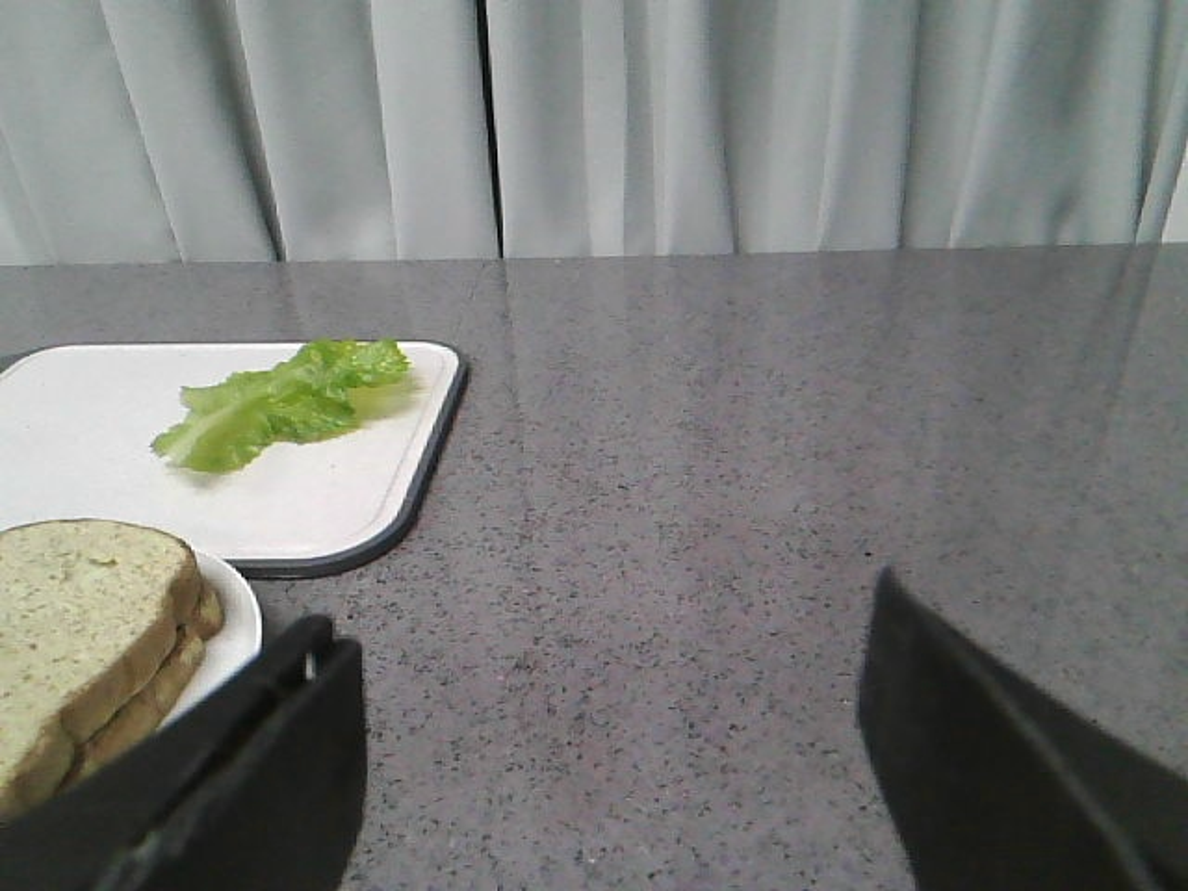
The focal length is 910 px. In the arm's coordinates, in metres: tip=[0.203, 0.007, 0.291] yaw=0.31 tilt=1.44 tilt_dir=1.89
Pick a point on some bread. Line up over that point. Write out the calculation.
Bread: at (101, 594)
Where the gripper would land: below the picture
Offset right in the picture ≈ -0.200 m
Offset up in the picture ≈ 0.193 m
Picture right, in the arm's axes = (cos(yaw), sin(yaw)) = (cos(0.31), sin(0.31)) = (0.952, 0.305)
Picture up, in the arm's axes = (-sin(yaw), cos(yaw)) = (-0.305, 0.952)
Move = offset right · picture right + offset up · picture up = -0.200 · (0.952, 0.305) + 0.193 · (-0.305, 0.952) = (-0.249, 0.123) m
New position = tip + move = (0.203, 0.007) + (-0.249, 0.123) = (-0.046, 0.130) m
Distance to move = √((-0.249)² + 0.123²) = 0.278 m
Lined up before the move (within 0.02 m)? 0.278 ≥ 0.02, so no
